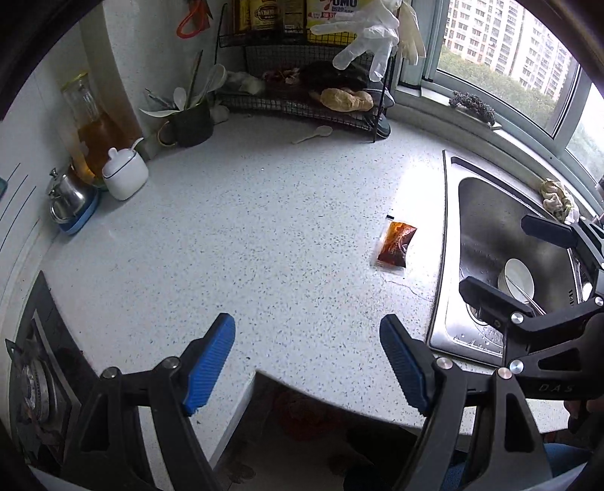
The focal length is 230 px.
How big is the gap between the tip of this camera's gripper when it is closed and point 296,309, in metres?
0.099

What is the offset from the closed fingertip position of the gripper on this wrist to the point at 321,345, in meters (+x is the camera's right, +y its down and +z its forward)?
(0.016, 0.052, 0.078)

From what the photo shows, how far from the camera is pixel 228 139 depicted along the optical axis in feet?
1.287

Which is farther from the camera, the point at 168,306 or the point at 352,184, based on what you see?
the point at 352,184

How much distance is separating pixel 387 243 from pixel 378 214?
48 millimetres

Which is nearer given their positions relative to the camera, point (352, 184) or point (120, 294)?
point (120, 294)

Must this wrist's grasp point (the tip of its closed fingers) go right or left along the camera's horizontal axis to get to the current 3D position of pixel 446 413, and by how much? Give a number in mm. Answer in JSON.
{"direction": "right", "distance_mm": 42}

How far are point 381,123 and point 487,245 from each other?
0.402m

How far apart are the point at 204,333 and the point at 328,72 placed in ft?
1.470

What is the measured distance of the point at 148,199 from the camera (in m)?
0.315

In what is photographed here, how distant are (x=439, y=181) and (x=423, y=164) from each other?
0.047 meters

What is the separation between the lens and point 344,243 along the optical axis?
267mm

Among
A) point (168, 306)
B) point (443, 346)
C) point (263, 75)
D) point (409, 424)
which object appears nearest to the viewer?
point (409, 424)

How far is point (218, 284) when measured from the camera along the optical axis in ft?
0.789

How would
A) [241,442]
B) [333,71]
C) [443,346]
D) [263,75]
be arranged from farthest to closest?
[241,442]
[263,75]
[333,71]
[443,346]

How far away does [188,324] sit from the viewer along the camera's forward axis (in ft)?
0.711

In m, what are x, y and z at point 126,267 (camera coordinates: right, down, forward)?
(-0.248, 0.019, 0.249)

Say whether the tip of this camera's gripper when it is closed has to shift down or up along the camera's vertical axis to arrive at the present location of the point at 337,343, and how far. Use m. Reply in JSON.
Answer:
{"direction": "down", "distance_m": 0.051}

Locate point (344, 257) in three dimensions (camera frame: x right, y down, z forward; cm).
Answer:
(4.4, 0.4, 25.7)

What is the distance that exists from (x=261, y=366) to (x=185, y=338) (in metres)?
0.086

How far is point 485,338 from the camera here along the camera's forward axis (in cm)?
20.0

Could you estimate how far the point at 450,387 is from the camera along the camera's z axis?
56 mm

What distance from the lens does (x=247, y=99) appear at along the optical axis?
1.309 feet

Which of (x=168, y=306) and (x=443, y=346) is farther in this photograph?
(x=168, y=306)

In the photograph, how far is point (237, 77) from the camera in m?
0.382

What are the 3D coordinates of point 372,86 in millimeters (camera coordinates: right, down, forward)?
(127, -313, 334)

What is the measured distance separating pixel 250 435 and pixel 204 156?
840 mm
